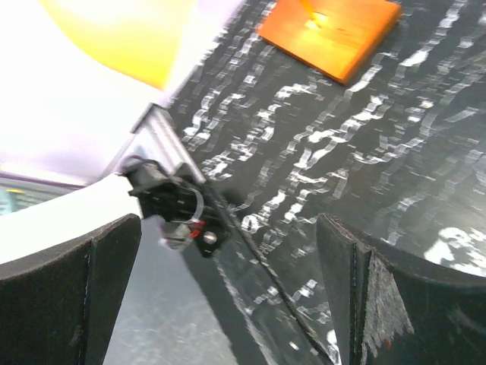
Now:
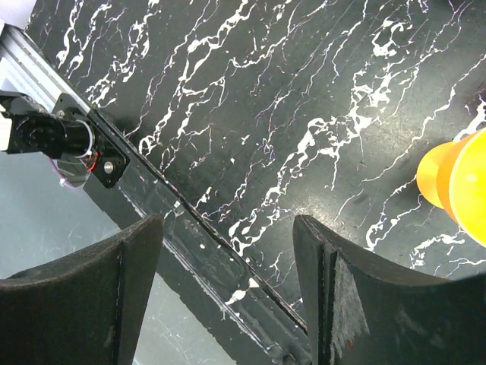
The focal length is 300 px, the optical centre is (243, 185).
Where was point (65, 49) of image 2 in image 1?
[192, 125]
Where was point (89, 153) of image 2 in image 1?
[195, 220]
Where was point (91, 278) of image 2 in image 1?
on the gripper
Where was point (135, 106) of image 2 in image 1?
[247, 184]
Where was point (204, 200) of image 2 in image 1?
[304, 293]
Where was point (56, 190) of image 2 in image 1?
[155, 248]
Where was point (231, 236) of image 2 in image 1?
[329, 342]
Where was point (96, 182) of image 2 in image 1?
[194, 249]
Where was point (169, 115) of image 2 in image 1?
[282, 199]
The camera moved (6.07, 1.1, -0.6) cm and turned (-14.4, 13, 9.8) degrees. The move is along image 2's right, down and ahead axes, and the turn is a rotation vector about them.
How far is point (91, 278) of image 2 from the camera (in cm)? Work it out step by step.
In image 1: it moves with the camera, so can't triangulate
Depth: about 7.5 cm
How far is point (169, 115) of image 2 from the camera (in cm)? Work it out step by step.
In image 1: (282, 199)
Lens distortion: small
Corrected for the turn = (282, 199) rotated by (14.4, -13, -9.8) degrees = (209, 122)
Parallax in x = 209 - 169 = 40 px
Pixels from centre = 209 - 243 = -34 px
Depth = (focal length * move right - pixels from centre * move ahead) / parallax = (300 * 6.07 - (-34) * (-0.6)) / 40 = (1821 - 20.4) / 40 = 1800.6 / 40 = 45.0 cm
